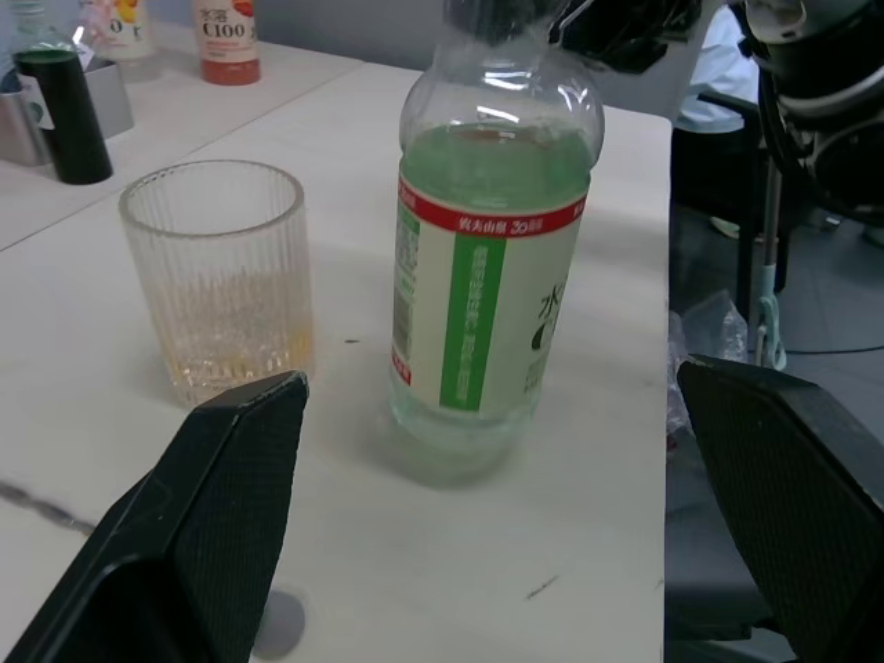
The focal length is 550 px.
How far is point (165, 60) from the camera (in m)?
0.631
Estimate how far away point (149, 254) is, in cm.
19.3
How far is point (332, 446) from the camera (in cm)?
23.6
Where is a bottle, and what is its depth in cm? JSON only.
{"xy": [502, 131], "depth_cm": 15.1}
